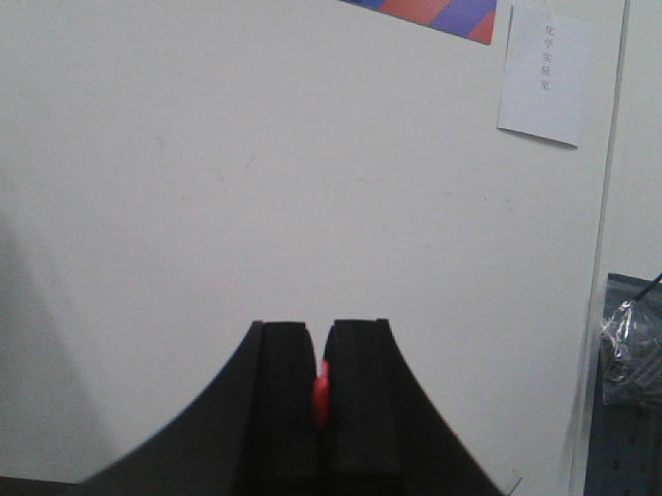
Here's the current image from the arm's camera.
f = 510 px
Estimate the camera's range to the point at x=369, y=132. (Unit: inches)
Approximately 40.9 in.

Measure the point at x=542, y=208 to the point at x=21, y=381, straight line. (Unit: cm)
106.6 cm or so.

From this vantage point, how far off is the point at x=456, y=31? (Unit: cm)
Its depth is about 109.6 cm.

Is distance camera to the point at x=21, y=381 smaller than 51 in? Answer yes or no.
Yes.

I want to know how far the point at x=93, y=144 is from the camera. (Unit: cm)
Around 91.8 cm.

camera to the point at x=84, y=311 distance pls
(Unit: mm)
900 mm, roughly.

